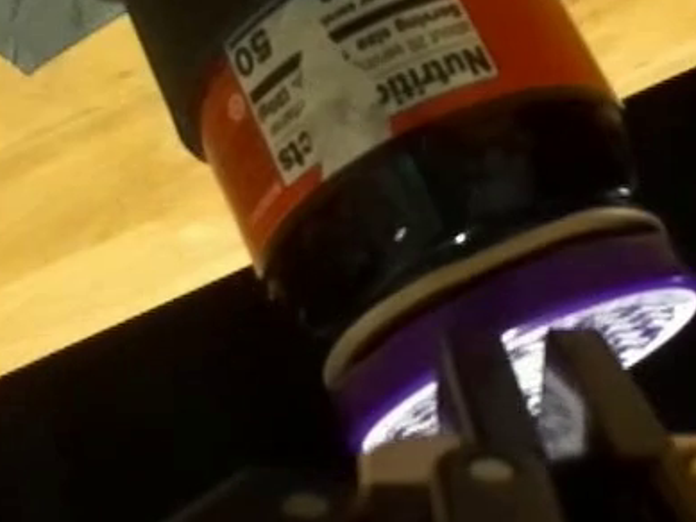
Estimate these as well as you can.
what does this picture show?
it's a close-up of a gripper's fingers by the lid of an upside-down jar, with a wooden surface behind it.
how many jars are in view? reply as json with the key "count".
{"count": 1}
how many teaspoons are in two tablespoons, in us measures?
six teaspoons
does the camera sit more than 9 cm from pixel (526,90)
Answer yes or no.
Yes
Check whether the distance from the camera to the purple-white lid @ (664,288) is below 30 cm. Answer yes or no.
Yes
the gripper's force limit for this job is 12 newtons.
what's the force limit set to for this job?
the gripper's force limit is 12 newtons.
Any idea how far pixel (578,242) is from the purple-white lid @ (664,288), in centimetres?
Measured point to point, pixel (578,242) and the purple-white lid @ (664,288) are 1.5 cm apart.
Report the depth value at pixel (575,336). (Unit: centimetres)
Along the camera's viewing axis, pixel (575,336) is 16.7 cm out.
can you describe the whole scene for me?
a dark jar with a red-orange label is tipped upside down, with its purple and white lid facing the gripper fingers at the bottom. part of a torn white nutrition label is visible on its side. behind it there's a light wooden surface and a very dark area.
